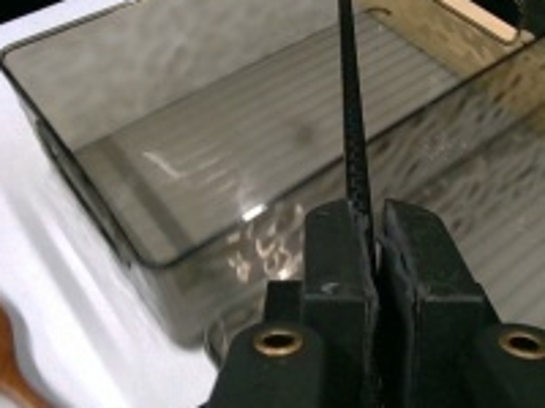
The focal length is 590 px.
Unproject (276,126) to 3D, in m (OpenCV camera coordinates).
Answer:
(0.003, -0.047, 0.357)

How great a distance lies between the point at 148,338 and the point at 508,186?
19.5 centimetres

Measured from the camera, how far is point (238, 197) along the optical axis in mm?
326

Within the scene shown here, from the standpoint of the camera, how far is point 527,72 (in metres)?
0.301

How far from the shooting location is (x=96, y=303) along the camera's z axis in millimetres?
292

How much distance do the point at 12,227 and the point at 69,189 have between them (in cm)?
3.6

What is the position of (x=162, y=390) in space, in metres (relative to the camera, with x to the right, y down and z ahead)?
(-0.048, 0.082, 0.263)

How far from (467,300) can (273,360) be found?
0.97 inches

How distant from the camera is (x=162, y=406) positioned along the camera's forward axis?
259 mm

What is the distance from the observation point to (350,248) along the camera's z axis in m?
0.086

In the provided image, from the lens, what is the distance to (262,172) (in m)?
0.335

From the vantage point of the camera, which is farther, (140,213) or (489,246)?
(140,213)

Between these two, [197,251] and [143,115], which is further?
[143,115]

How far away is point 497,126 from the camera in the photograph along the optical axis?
325 millimetres

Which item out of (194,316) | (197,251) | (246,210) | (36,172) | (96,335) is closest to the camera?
(197,251)

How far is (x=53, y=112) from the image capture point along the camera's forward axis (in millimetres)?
331

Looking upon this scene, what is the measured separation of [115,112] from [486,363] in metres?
0.321

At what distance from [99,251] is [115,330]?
47 mm

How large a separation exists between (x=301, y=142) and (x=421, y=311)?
11.04 inches

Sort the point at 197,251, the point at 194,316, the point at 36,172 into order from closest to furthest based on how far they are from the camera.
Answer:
the point at 197,251 → the point at 194,316 → the point at 36,172

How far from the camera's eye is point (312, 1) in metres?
0.392

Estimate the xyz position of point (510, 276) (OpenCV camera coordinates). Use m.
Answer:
(0.119, 0.036, 0.288)

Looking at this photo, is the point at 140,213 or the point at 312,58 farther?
the point at 312,58
